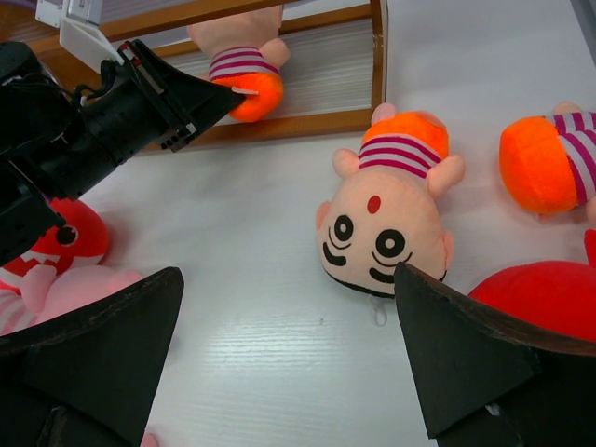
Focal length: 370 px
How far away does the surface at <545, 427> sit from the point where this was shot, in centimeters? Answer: Around 6.2 centimeters.
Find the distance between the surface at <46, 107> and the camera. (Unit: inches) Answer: Roughly 10.2 inches.
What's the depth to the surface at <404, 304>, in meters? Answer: About 0.136 meters.
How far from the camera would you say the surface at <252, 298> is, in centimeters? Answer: Somewhere near 38.8 centimeters.
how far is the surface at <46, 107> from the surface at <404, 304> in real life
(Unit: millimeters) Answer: ~275 millimeters
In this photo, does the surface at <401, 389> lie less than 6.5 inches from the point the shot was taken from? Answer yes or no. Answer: No.
